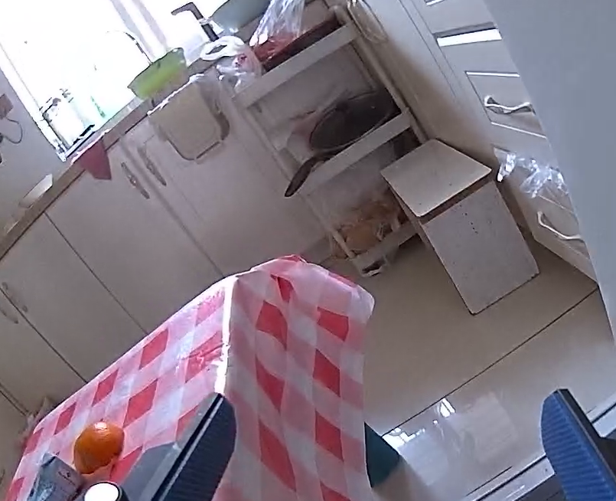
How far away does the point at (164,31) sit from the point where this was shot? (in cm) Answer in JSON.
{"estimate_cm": 176.4}
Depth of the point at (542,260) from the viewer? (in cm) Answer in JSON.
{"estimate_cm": 90.5}
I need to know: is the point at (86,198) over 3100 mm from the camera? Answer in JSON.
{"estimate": false}
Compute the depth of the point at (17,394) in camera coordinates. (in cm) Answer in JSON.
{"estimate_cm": 160.8}
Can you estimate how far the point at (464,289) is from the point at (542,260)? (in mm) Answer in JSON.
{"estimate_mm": 189}
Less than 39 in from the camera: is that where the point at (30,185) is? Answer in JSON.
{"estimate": false}
